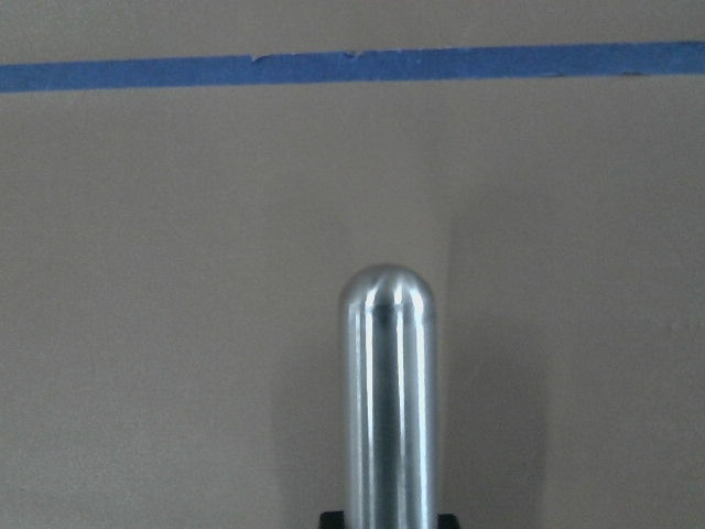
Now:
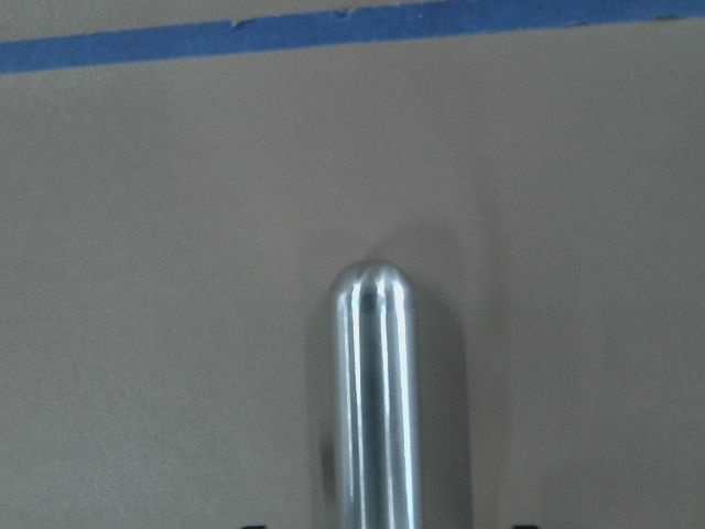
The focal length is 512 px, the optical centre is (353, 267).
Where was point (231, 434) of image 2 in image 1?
[233, 426]
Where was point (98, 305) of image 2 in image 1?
[117, 304]
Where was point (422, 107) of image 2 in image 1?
[417, 140]
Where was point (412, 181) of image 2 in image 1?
[406, 205]
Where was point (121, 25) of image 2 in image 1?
[152, 54]
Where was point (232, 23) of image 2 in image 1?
[253, 58]
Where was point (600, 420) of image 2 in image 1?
[565, 424]
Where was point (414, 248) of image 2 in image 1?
[406, 264]
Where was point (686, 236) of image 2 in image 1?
[644, 264]
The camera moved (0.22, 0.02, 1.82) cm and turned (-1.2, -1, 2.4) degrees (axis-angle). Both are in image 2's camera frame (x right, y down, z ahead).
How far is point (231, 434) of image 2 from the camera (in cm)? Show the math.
Same point in image 1: (233, 426)
Lens distortion: small
Without the rotation = (233, 426) rotated by (1.2, 1, -2.4) degrees = (250, 418)
Shift in x = 250 − 231 = 19 px
Pixels from centre = 250 − 353 = -103 px
Depth = (focal length × move right − pixels from centre × move ahead) ÷ shift = (512 × 0.22 − (-103) × 1.82) ÷ 19 = (112.64 − (-187.46)) ÷ 19 = 300.1 ÷ 19 = 15.8 cm
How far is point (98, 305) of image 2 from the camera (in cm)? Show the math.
Same point in image 1: (117, 304)
Lens distortion: small
Without the rotation = (117, 304) rotated by (1.2, 1, -2.4) degrees = (130, 303)
Shift in x = 130 − 98 = 32 px
Pixels from centre = 130 − 353 = -223 px
Depth = (focal length × move right − pixels from centre × move ahead) ÷ shift = (512 × 0.22 − (-223) × 1.82) ÷ 32 = (112.64 − (-405.86)) ÷ 32 = 518.5 ÷ 32 = 16.2 cm
